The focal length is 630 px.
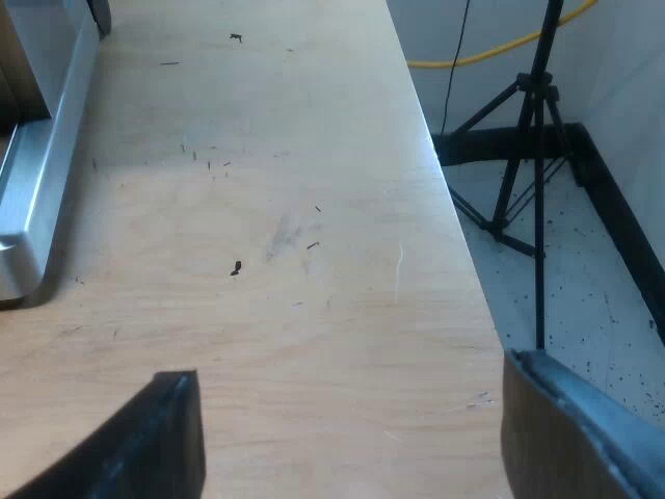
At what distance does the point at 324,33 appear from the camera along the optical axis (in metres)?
0.637

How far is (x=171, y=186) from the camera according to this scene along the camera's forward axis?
49.0 centimetres

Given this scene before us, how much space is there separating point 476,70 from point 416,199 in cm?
85.4

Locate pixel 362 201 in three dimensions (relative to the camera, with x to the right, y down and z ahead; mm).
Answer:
(15, -45, 480)

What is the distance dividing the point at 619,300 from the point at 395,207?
3.322 ft

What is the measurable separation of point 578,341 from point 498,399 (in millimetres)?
965

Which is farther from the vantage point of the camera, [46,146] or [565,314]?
[565,314]

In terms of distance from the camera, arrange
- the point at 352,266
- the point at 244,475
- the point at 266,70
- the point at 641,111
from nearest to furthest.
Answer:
the point at 244,475 → the point at 352,266 → the point at 266,70 → the point at 641,111

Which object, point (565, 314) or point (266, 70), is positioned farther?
point (565, 314)

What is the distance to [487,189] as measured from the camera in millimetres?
1506

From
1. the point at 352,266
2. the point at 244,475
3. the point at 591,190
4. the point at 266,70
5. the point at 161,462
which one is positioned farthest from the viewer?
the point at 591,190

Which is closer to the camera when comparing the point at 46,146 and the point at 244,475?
the point at 244,475

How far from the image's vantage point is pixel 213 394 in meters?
0.373

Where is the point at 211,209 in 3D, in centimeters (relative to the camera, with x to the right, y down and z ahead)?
(-9.7, -3.9, 47.4)

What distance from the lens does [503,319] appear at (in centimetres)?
125.8

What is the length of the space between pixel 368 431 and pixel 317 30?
1.424ft

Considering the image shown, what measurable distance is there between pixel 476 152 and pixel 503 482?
127.9cm

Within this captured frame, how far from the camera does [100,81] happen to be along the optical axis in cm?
58.1

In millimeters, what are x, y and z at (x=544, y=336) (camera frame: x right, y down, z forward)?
(402, 149, 1263)

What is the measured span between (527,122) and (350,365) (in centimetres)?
95.9

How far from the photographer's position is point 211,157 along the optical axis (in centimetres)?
51.3

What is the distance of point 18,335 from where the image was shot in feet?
1.315

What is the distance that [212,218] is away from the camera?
46.8 centimetres
